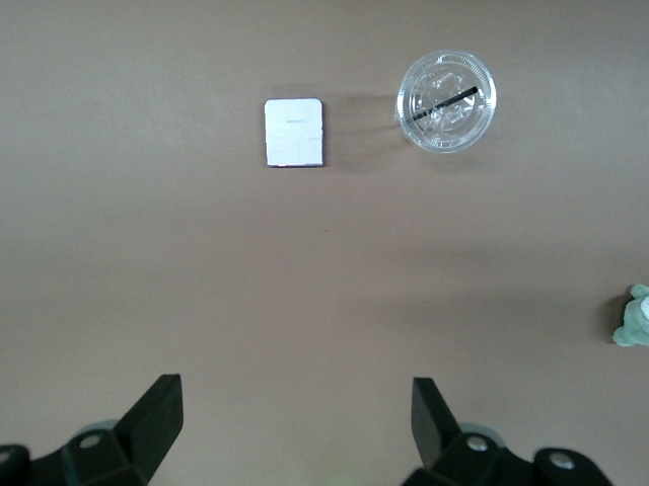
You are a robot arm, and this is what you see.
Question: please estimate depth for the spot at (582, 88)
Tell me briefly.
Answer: Roughly 513 millimetres from the viewpoint.

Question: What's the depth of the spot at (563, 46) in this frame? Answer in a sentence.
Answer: The spot at (563, 46) sits about 503 millimetres away.

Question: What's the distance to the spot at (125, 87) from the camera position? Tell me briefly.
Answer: 519 millimetres or so.

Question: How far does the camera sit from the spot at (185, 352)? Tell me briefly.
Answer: 600 millimetres, roughly.

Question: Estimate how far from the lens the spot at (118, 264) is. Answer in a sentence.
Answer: The spot at (118, 264) sits about 570 millimetres away.

